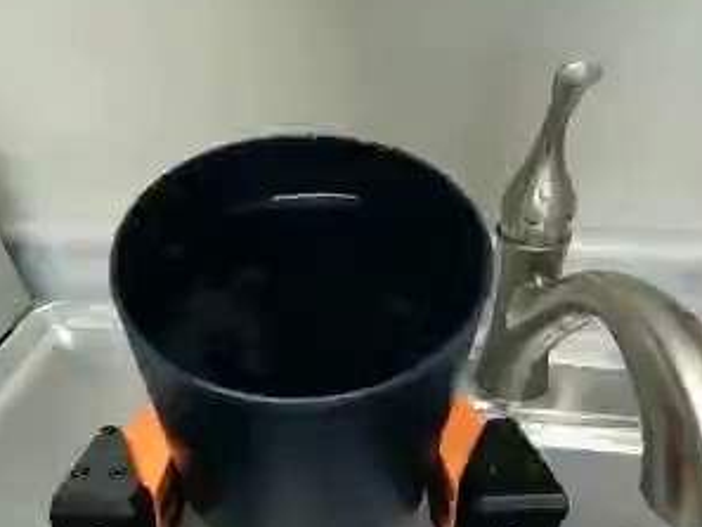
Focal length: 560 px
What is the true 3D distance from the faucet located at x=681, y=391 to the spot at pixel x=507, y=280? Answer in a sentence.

The spot at pixel x=507, y=280 lies at a distance from the faucet located at x=681, y=391 of about 17.6 centimeters.

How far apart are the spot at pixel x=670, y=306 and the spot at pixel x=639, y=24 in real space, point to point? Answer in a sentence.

Going straight from the spot at pixel x=670, y=306 to the spot at pixel x=639, y=24 covers 24.7 centimeters.

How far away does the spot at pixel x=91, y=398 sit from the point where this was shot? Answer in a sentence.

Relative to the camera, the spot at pixel x=91, y=398 sits at a depth of 52.1 centimeters.

